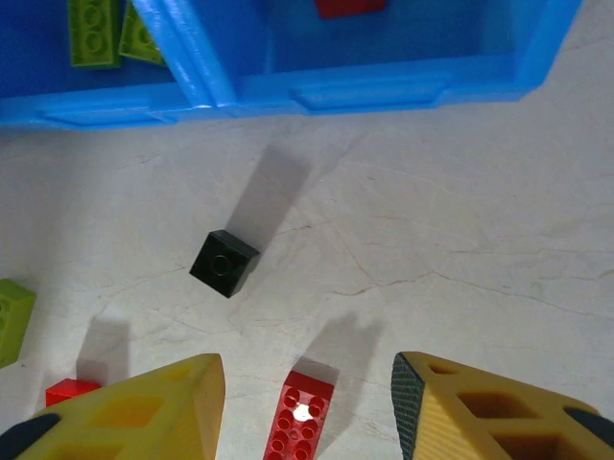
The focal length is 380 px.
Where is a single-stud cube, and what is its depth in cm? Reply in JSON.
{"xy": [223, 265], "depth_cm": 23.8}
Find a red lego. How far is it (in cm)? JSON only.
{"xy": [305, 397], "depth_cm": 23.7}
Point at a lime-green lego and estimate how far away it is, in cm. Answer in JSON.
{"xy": [15, 297], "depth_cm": 28.5}
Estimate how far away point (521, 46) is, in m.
0.154
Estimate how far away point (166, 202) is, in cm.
26.6
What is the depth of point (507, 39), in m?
0.171
